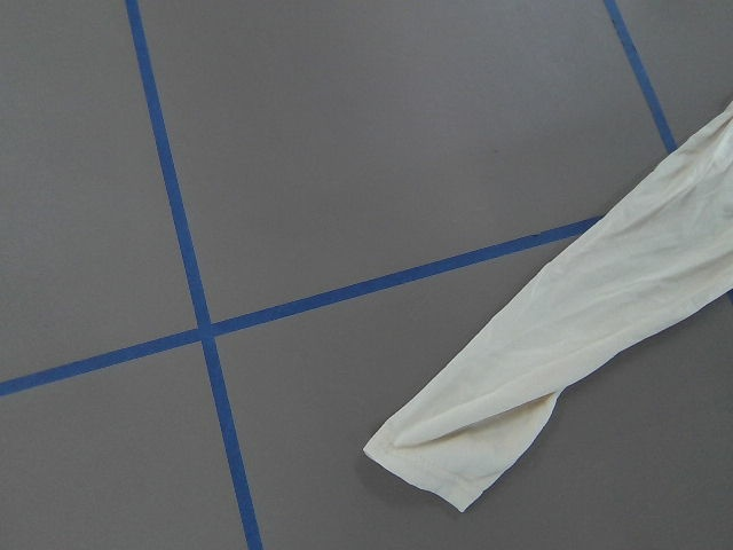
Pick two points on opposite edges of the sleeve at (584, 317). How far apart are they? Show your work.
True span ≈ 8.0 cm
Edges: (542, 270), (616, 353)
Span in the image = √((616 - 542)² + (353 - 270)²) = 111 px
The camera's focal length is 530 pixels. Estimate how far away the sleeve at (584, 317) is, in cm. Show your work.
Depth = focal length × true span / span in the image = 530 × 8.0 / 111 = 38.2 cm
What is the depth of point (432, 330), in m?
0.40
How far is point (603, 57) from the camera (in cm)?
45.4
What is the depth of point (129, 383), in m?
0.39
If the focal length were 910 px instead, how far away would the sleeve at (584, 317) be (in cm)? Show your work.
Depth = focal length × true span / span in the image = 910 × 8.0 / 111 = 65.6 cm
